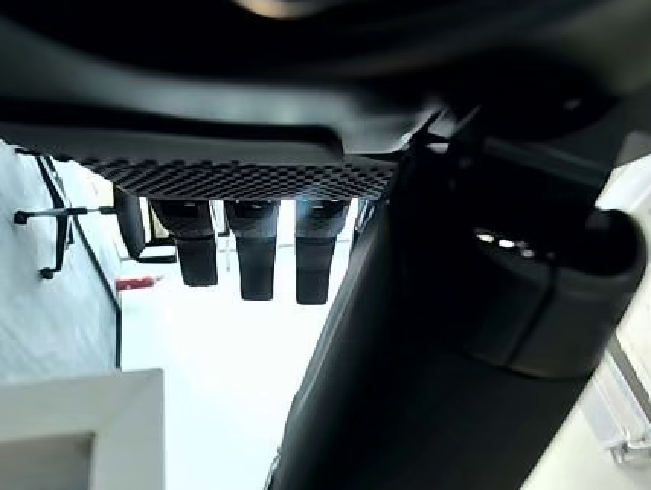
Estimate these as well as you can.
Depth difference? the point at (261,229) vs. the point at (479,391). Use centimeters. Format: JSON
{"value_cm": 9.6}
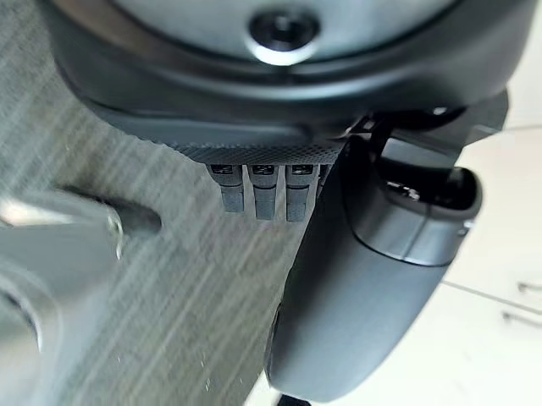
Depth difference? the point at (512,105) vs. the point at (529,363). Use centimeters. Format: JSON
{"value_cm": 16.1}
